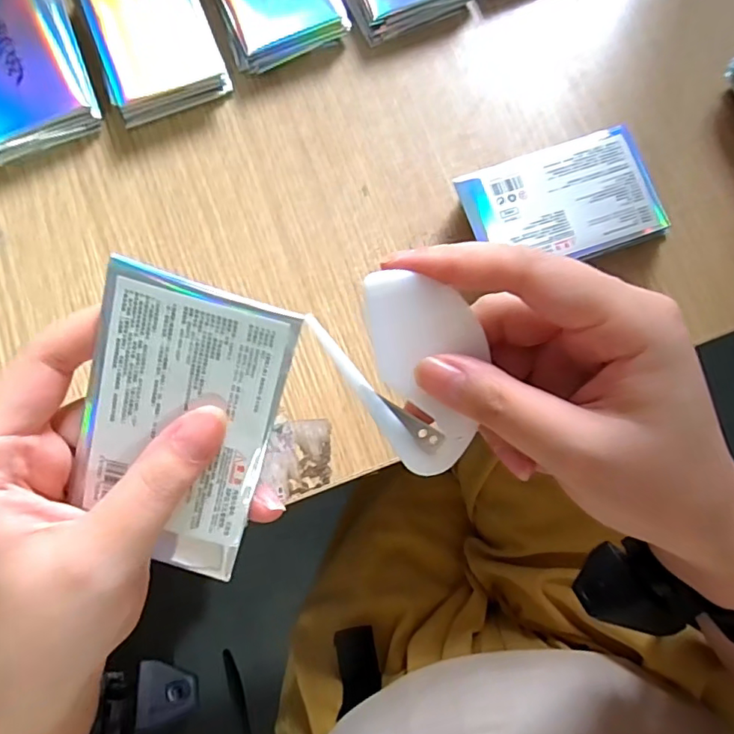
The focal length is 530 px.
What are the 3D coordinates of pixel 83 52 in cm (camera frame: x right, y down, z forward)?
(-15.9, -17.7, 30.8)

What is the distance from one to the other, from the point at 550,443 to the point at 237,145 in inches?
9.69

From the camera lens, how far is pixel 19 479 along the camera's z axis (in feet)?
0.528

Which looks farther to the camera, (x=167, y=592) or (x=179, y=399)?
(x=167, y=592)

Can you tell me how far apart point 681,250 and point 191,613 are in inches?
38.51

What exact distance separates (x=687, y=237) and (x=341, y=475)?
226 millimetres

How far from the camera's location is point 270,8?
0.307m

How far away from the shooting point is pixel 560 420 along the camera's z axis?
0.514ft

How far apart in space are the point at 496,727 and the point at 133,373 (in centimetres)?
29.2

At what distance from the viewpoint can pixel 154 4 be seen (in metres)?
0.309

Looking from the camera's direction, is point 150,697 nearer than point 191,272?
Yes

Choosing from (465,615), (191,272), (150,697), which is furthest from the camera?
(465,615)

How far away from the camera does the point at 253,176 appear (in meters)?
0.301

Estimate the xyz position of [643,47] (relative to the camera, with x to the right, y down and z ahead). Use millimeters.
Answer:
(165, -190, 314)

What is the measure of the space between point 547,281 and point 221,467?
0.118 meters

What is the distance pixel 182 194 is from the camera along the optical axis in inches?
11.85

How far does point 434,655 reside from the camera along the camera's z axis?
1.176 ft

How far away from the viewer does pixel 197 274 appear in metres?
0.289

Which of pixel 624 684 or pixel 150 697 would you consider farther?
pixel 624 684

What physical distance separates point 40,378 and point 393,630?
317mm

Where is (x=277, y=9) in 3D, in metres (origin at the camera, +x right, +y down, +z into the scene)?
(-0.050, -0.203, 0.307)

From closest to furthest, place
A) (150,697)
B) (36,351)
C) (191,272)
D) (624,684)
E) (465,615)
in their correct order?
(36,351) < (150,697) < (191,272) < (624,684) < (465,615)

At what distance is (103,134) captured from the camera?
310 millimetres
